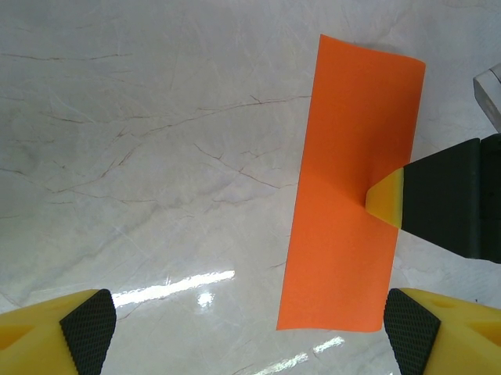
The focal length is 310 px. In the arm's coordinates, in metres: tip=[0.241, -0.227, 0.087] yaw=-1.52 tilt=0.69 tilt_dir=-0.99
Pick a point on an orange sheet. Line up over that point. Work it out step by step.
Orange sheet: pixel (365, 95)
Spot straight below the gripper: (163, 246)
Offset right in the image ~ 0.149 m
Offset up in the image ~ 0.085 m
Image right, in the arm's axes = (cos(yaw), sin(yaw)) = (cos(-1.52), sin(-1.52)) = (0.051, -0.999)
Image up, in the arm's axes = (-sin(yaw), cos(yaw)) = (0.999, 0.051)
Move = offset right * image right + offset up * image up = 0.149 * (0.051, -0.999) + 0.085 * (0.999, 0.051) = (0.093, -0.145) m
New position = tip + move = (0.241, -0.227) + (0.093, -0.145) = (0.334, -0.372) m
Length of the move = sqrt(0.093**2 + (-0.145)**2) = 0.172 m
Lined up before moving (within 0.02 m)? 0.172 >= 0.02, so no
